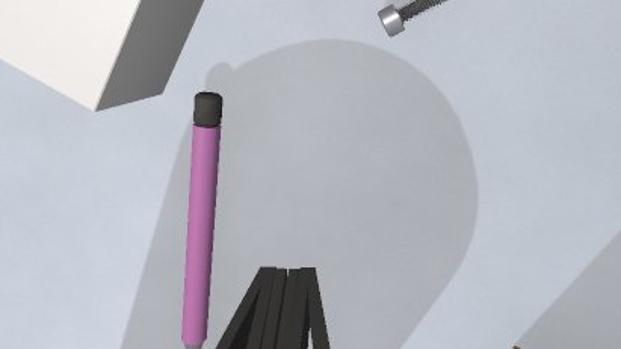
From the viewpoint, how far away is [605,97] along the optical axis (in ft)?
0.444

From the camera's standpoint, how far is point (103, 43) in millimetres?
123

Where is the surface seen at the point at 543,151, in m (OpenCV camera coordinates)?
(0.066, -0.006, 0.143)

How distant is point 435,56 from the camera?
14.2cm

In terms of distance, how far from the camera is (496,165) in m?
0.146

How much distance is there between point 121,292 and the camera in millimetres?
183

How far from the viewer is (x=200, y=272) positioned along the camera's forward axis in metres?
0.166

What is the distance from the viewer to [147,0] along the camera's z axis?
0.121 meters

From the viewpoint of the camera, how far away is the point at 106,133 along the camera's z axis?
168mm
